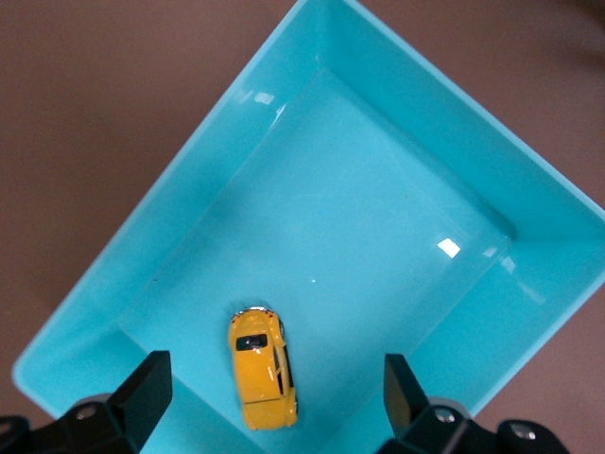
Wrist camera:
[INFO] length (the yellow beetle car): 4in
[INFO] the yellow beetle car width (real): 2in
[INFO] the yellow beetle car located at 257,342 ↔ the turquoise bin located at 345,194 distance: 6in
